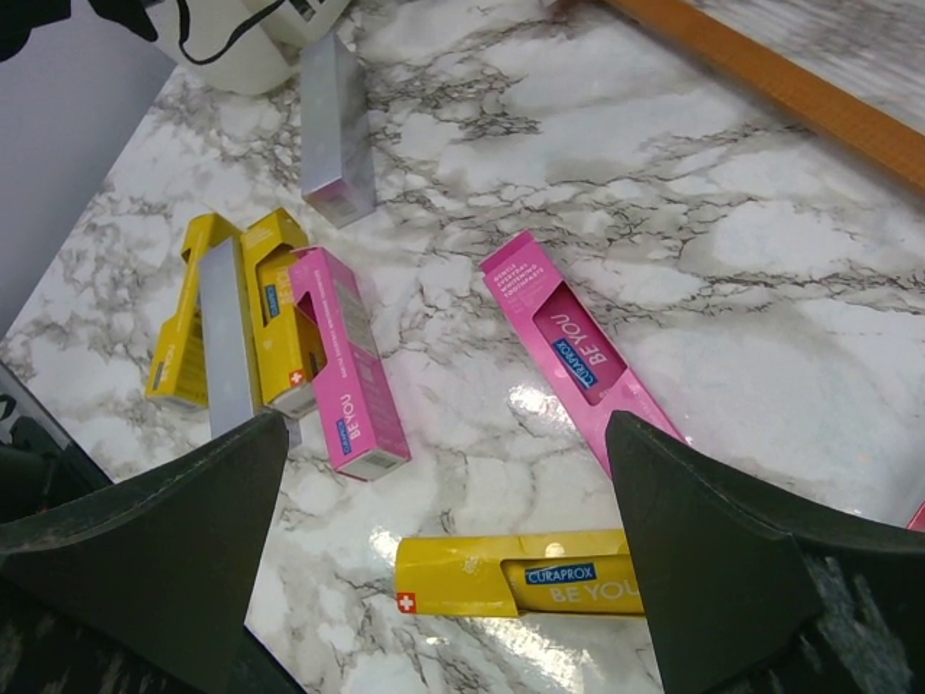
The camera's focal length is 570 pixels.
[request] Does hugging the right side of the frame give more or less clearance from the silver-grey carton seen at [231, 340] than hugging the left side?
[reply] more
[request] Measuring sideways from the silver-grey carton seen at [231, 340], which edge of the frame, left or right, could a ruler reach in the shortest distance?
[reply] left
